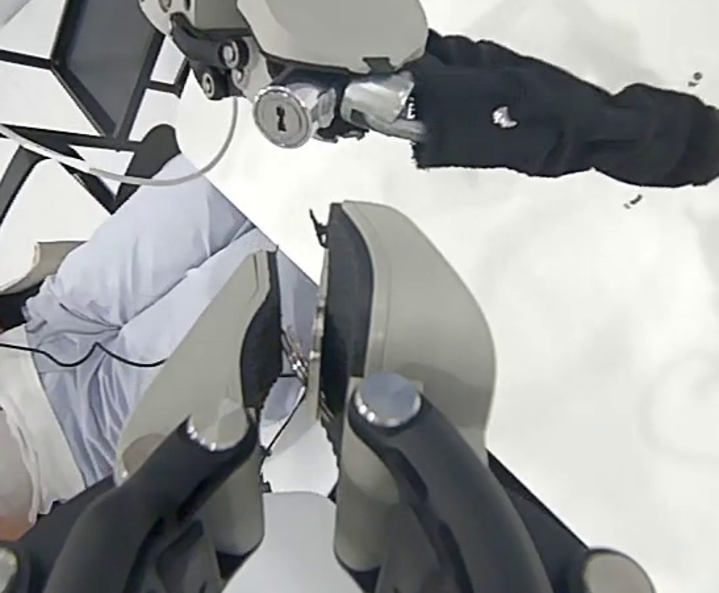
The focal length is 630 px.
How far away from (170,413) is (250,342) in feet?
0.070

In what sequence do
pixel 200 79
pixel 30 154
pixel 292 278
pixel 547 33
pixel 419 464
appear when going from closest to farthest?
pixel 419 464 → pixel 200 79 → pixel 547 33 → pixel 292 278 → pixel 30 154

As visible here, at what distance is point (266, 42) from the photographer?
16.0 cm

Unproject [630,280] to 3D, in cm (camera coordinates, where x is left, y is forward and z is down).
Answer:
(-17.5, 41.7, -1.1)

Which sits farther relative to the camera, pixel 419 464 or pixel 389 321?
pixel 389 321

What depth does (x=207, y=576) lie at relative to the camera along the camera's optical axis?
0.084 m

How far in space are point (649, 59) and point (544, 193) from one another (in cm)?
10.9

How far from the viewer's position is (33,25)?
2.262 metres

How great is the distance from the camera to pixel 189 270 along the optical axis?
32.86 inches

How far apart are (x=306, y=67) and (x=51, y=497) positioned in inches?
34.08

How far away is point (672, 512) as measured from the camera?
0.411m

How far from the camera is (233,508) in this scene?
0.085 metres

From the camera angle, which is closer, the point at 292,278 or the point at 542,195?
the point at 542,195

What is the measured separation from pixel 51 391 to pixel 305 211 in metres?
0.487

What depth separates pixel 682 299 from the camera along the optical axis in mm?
398

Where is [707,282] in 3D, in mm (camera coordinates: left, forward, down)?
(-211, 389, -9)

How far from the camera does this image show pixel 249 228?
820 mm

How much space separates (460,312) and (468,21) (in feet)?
1.417

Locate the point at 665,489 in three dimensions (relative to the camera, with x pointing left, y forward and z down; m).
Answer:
(-0.193, 0.412, 0.123)

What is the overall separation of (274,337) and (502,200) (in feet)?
1.246

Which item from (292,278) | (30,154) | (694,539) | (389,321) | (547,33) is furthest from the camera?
(30,154)

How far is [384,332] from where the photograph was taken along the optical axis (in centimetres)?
10.0

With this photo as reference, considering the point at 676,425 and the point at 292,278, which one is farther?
the point at 292,278
